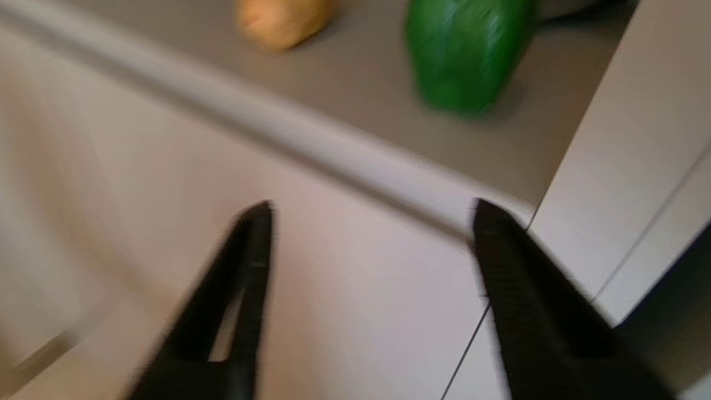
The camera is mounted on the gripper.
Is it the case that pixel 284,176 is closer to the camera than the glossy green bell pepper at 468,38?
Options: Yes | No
No
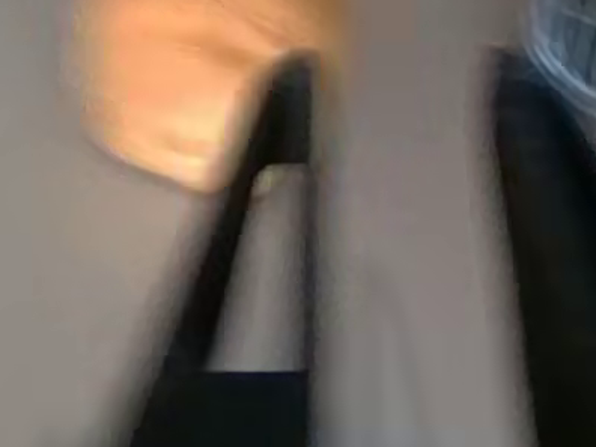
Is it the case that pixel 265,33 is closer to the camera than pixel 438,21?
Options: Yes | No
Yes
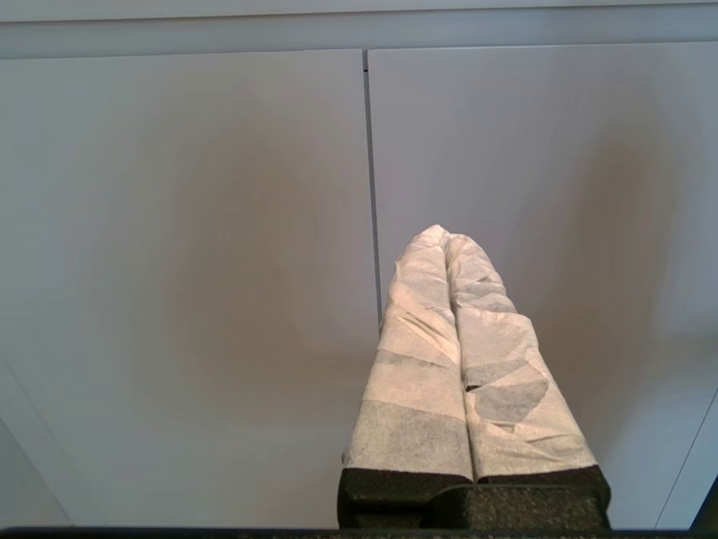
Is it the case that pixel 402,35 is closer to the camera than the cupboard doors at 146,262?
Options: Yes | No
Yes
